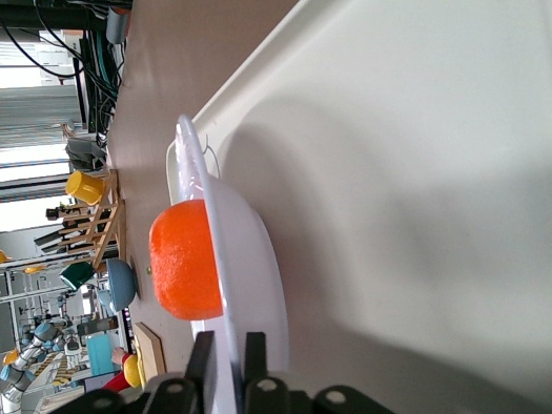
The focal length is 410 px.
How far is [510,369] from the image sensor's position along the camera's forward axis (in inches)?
4.56

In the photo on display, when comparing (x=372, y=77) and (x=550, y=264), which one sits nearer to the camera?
(x=550, y=264)

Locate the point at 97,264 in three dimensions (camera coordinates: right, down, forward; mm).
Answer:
(-494, 158, 1100)

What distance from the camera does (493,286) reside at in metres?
0.117

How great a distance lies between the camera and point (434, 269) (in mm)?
135

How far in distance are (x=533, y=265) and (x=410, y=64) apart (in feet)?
0.226

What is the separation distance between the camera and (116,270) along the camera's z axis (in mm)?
952

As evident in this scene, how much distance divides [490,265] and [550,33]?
0.198ft

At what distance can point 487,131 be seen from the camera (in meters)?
0.111

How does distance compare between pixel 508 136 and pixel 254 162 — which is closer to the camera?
pixel 508 136

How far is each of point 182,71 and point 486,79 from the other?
316mm

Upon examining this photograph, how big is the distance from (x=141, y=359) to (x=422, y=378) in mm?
943

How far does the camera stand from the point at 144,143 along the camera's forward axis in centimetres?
60.8

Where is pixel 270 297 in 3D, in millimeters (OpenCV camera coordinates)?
(-2, 39, 174)

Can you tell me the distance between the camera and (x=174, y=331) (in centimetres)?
61.2

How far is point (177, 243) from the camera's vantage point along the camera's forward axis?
21.5 cm

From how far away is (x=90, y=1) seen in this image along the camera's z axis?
0.591 meters

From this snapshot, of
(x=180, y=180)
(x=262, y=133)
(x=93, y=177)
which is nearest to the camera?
(x=262, y=133)

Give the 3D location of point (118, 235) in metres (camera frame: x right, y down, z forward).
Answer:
(-0.408, 0.075, 1.033)

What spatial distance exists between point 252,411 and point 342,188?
0.098 m

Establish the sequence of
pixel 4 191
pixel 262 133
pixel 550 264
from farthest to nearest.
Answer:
pixel 4 191 > pixel 262 133 > pixel 550 264

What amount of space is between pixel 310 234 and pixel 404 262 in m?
0.061

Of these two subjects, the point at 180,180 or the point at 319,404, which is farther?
the point at 180,180
